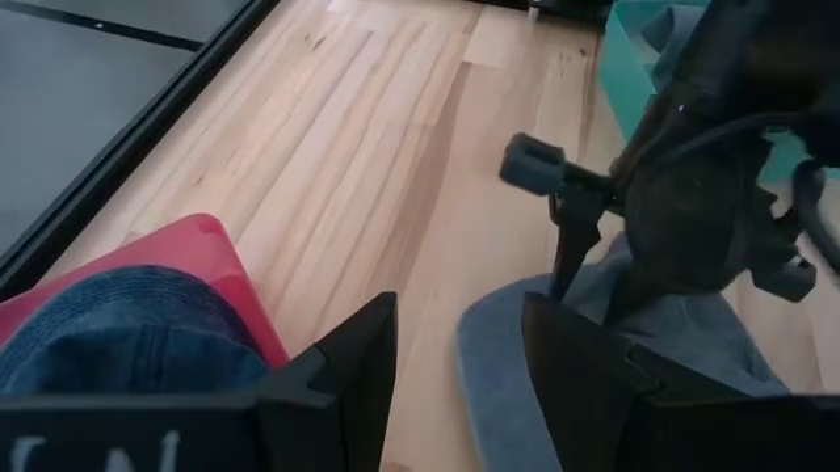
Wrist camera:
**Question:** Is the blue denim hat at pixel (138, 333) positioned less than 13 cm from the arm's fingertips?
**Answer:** no

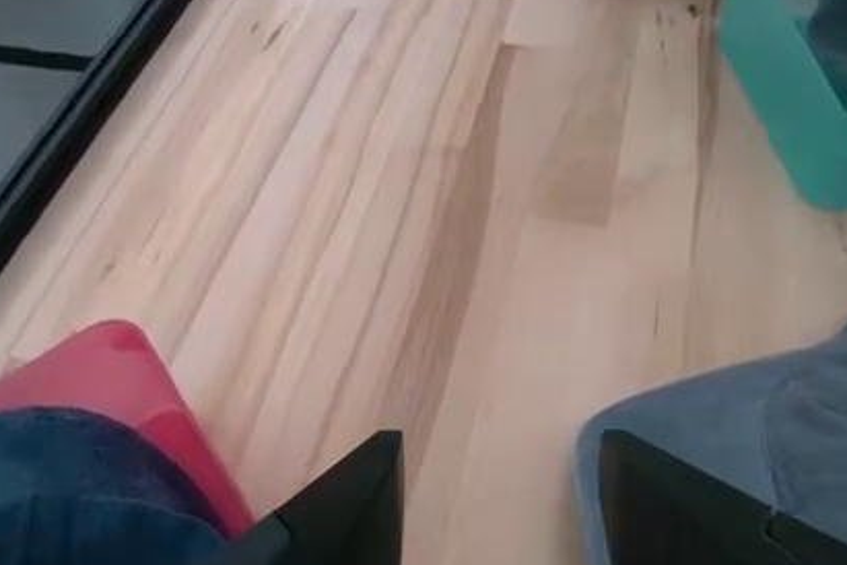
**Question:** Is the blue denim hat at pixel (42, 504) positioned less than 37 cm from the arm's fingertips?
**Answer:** yes

